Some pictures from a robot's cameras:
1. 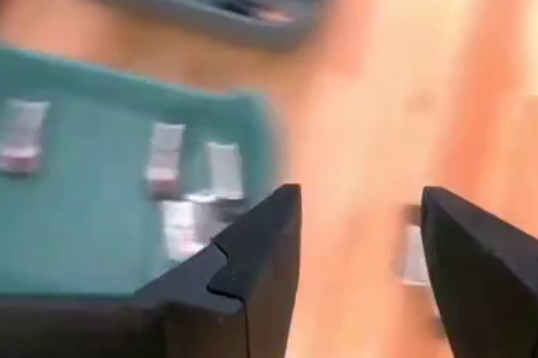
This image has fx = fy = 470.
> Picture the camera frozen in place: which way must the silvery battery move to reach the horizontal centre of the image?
right
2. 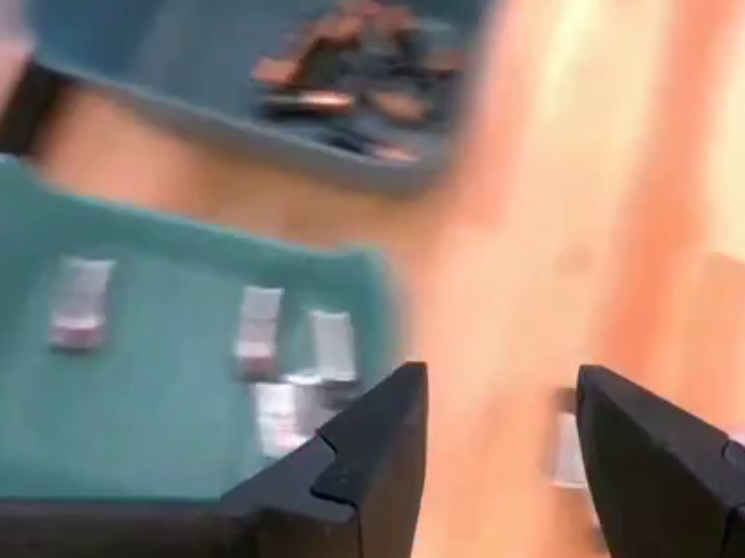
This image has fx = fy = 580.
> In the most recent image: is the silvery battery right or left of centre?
left
